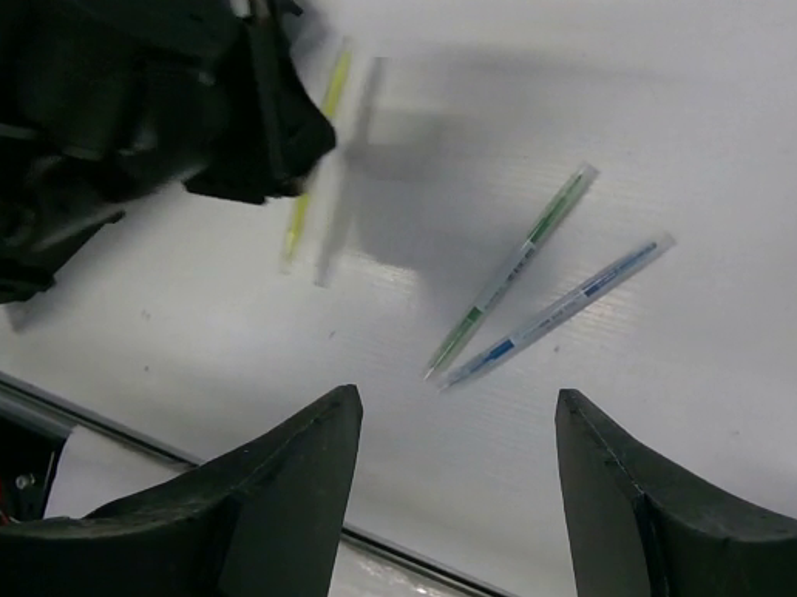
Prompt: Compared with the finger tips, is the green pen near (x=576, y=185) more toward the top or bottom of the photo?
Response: top

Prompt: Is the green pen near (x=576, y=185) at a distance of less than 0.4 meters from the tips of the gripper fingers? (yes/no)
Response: yes

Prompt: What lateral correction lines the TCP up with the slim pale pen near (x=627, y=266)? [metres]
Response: right 0.084 meters

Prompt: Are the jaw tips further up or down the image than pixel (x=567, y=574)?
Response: up

